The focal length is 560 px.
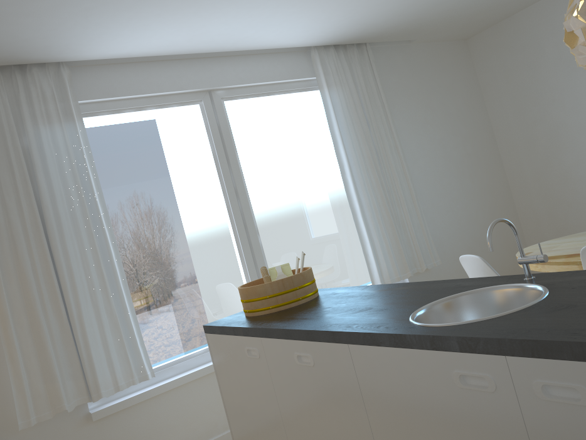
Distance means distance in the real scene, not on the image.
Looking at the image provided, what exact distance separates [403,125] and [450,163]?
0.65 m

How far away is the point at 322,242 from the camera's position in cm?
458

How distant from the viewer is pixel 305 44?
177 inches

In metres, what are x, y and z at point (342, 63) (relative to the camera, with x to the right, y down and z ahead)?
(0.44, -1.37, 4.78)

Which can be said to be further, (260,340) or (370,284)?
(370,284)

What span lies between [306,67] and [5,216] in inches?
102

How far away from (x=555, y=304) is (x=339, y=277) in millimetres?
3230

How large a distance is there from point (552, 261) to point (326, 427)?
1.83m

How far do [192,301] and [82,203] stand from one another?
102cm

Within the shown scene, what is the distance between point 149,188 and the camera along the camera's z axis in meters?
3.90

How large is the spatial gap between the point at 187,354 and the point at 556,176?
12.5ft

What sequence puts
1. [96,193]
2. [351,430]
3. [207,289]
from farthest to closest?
[207,289]
[96,193]
[351,430]

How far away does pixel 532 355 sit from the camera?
3.94 ft

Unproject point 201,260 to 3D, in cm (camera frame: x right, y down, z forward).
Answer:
(-66, 29, 402)

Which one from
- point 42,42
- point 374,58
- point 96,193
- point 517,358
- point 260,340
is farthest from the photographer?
point 374,58

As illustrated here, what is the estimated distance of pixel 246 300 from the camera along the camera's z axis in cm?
264

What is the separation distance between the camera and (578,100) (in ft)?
16.2

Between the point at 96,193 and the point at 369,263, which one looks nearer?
the point at 96,193

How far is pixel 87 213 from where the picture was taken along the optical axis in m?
3.48

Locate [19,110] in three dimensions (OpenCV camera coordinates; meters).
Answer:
(-1.68, -0.67, 3.40)

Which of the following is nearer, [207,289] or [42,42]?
[42,42]

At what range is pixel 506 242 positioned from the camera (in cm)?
561

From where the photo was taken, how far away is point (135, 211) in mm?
3830
